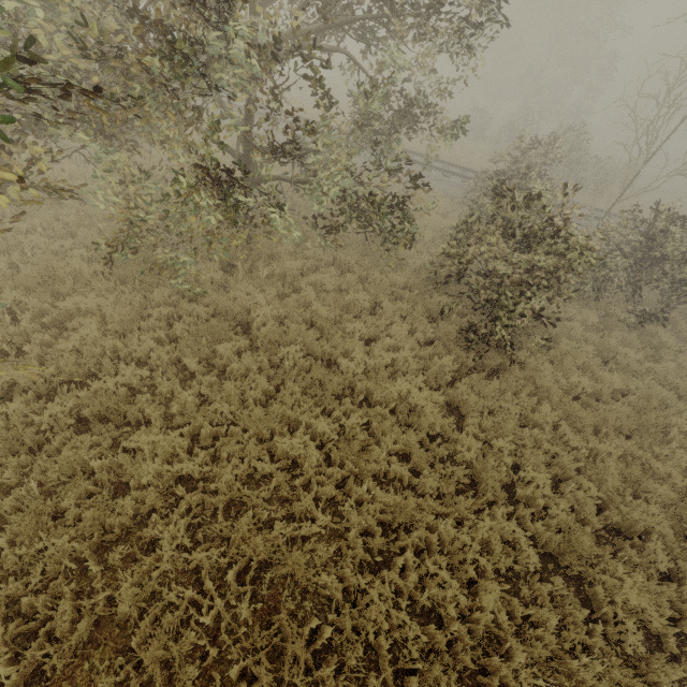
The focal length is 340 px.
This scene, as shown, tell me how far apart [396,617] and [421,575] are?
0.73 meters

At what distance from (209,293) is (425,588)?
6824mm

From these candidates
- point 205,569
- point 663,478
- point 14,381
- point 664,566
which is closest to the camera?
point 205,569

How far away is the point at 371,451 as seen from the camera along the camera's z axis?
5.56 m

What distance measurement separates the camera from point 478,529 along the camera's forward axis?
5.19 meters

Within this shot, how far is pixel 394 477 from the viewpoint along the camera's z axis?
5.95 meters

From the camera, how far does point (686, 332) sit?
36.1ft

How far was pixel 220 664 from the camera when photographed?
12.7 feet

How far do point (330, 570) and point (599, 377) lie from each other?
8.40 m

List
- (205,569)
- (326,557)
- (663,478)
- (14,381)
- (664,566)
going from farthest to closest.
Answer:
(663,478) → (664,566) → (14,381) → (326,557) → (205,569)

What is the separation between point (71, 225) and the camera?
27.3 feet

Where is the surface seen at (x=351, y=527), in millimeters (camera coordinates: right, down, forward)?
(110, 2521, 4703)

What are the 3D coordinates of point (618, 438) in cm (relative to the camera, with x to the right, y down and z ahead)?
(578, 199, 721)

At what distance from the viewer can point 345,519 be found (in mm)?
5086

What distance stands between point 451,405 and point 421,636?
4215 mm

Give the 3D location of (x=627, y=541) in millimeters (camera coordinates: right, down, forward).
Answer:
(4753, 3315, 5750)

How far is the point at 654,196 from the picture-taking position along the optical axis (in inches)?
1005

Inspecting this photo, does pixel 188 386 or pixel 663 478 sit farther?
pixel 663 478

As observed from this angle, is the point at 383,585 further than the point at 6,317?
No

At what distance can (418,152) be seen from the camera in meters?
18.2

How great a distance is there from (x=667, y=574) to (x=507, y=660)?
3485mm

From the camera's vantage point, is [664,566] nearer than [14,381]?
No
